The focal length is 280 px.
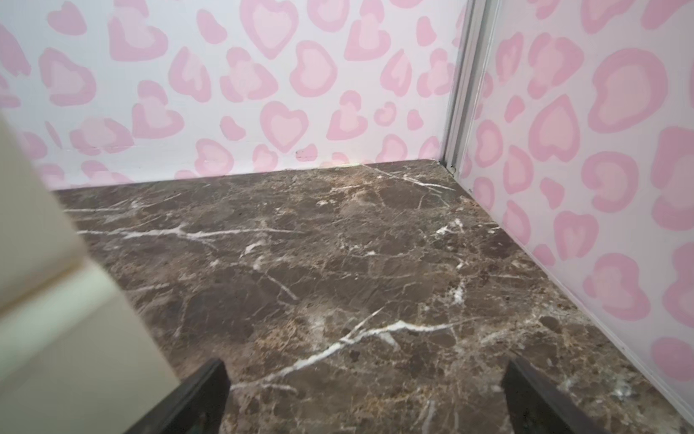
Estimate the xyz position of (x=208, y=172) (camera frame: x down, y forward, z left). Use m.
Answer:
(-0.070, 0.486, 0.229)

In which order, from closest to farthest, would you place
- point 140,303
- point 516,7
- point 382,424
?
1. point 382,424
2. point 140,303
3. point 516,7

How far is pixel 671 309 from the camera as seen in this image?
0.23 m

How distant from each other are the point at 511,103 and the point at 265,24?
36.4 centimetres

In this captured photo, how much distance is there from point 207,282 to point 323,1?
0.37 metres

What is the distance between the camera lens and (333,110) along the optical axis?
46.8 cm

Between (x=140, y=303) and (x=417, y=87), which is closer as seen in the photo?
(x=140, y=303)

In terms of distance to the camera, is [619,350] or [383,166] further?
[383,166]

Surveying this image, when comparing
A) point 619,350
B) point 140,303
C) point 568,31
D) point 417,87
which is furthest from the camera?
point 417,87

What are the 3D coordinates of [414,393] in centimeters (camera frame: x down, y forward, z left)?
(11.8, 20.3, -4.9)

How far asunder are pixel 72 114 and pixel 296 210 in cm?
33.6

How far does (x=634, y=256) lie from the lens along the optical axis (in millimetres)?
259

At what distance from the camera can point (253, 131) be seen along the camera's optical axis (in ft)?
1.53

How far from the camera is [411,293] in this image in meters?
0.28

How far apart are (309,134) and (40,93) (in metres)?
0.35

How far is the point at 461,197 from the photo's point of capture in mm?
417

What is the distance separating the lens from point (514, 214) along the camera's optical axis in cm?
41.9

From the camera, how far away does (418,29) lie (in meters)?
0.42

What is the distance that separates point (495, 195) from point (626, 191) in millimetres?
195

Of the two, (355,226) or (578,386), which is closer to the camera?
(578,386)

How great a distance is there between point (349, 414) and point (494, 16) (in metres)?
0.50

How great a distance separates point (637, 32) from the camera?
239mm

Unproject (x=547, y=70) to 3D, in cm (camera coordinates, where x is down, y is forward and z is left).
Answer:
(-16.9, 33.5, -24.9)
